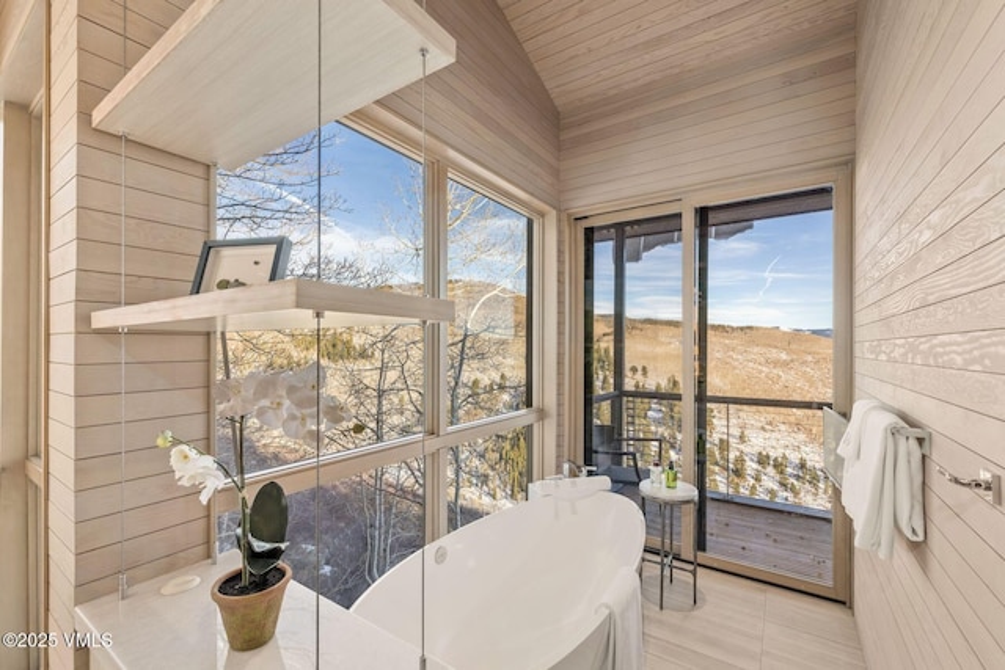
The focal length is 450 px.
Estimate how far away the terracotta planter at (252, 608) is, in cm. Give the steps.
Edge pixels: (239, 568), (239, 652)
True span ≈ 17.2 cm
Apparent span = 652 − 568 = 84 px
Depth = focal length × true span ÷ apparent span = 450 × 17.2 ÷ 84 = 92.1 cm
